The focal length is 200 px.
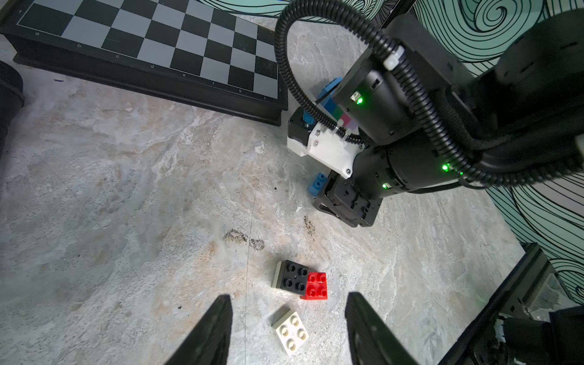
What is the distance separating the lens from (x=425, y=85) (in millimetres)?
146

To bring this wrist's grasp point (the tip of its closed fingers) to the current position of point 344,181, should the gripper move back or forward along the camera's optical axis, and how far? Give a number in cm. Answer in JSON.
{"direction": "forward", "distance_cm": 15.6}

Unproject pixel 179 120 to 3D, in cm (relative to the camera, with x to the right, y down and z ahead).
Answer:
(-16.6, -9.3, 31.2)

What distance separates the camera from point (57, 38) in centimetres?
25.2

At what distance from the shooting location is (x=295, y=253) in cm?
29.9

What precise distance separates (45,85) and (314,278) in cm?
42.2

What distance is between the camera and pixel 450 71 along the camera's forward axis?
0.14 meters

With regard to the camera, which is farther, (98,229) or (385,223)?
(385,223)

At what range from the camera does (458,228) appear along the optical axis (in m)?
0.45

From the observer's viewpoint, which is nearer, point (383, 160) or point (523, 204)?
point (383, 160)

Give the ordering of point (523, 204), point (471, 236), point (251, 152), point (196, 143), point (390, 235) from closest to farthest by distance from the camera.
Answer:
point (196, 143) < point (251, 152) < point (390, 235) < point (471, 236) < point (523, 204)

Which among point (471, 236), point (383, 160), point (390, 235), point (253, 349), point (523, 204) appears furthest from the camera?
point (523, 204)

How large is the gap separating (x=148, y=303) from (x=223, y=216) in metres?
0.12

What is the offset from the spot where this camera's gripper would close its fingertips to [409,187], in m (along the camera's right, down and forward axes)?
(0.123, -0.049, 0.112)

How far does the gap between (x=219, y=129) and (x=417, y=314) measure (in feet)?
1.41

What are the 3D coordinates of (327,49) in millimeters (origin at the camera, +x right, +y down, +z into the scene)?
(102, -330, 526)

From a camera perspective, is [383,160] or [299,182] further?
[299,182]

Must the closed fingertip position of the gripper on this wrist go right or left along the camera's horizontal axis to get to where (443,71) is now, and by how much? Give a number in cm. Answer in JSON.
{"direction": "right", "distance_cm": 10.4}

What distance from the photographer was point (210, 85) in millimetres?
304

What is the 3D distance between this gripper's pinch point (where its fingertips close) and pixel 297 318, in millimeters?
184

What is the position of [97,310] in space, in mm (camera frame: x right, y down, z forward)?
(-194, 118, 206)

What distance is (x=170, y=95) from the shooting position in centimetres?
31.6

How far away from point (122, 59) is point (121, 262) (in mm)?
243

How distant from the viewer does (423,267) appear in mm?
376

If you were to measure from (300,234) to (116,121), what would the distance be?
0.30 metres

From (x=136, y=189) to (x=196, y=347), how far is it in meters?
0.26

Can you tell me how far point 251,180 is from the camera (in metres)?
0.32
